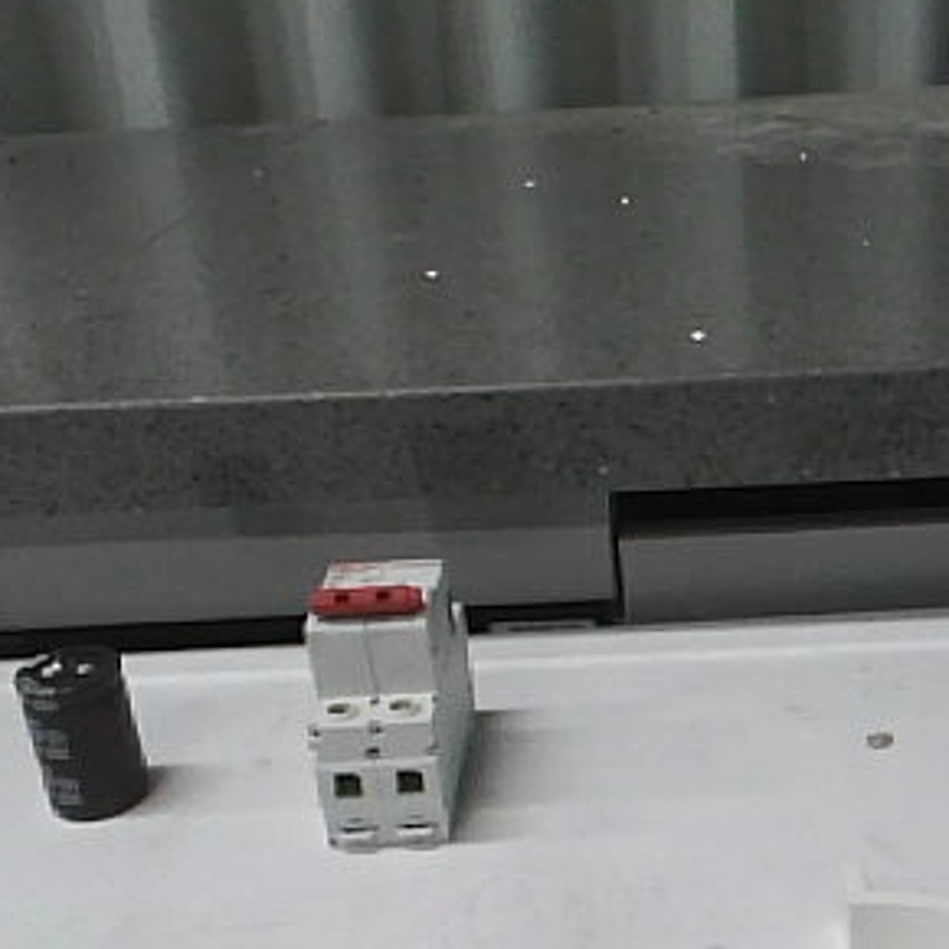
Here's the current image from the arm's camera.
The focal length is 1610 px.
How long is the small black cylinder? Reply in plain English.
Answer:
close to 2.1 inches
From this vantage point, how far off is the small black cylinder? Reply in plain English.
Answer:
18.7 inches, roughly.
